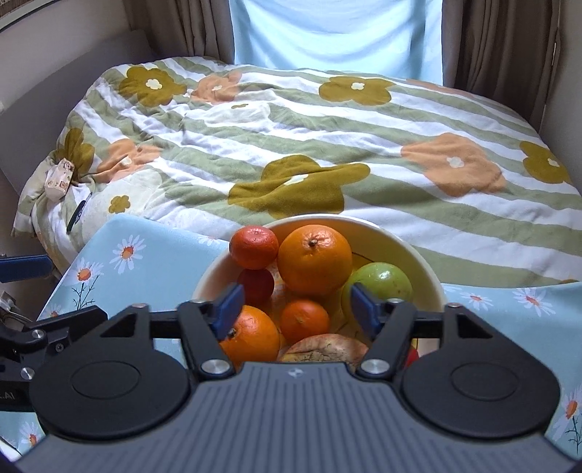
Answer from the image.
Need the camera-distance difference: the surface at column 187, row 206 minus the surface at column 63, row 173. about -10.6 cm
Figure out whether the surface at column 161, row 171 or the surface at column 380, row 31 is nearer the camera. the surface at column 161, row 171
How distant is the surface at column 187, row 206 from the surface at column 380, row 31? about 120.6 cm
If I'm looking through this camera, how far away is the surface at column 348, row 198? about 53.3 cm
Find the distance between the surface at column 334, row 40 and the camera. about 113.7 cm
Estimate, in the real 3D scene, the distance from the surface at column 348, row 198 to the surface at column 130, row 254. about 40.4 cm
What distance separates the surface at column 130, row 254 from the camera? about 28.2 cm
